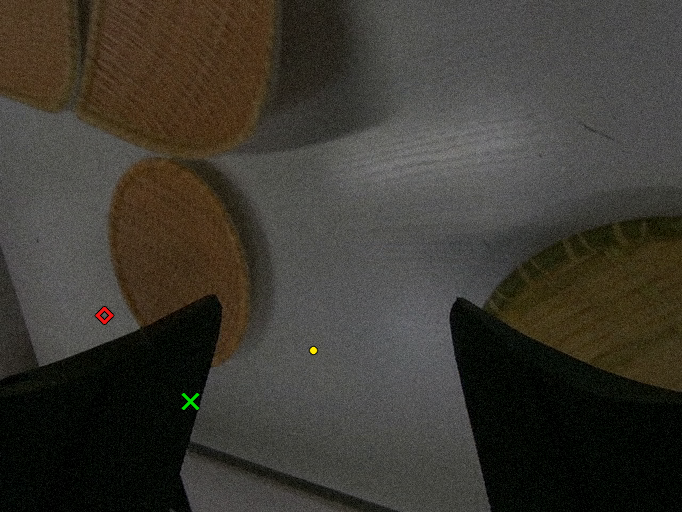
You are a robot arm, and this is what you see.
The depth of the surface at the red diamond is 0.468m.
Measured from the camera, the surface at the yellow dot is 0.306m away.
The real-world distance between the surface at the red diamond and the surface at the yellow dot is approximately 0.298m.
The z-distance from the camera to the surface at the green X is 0.123m.
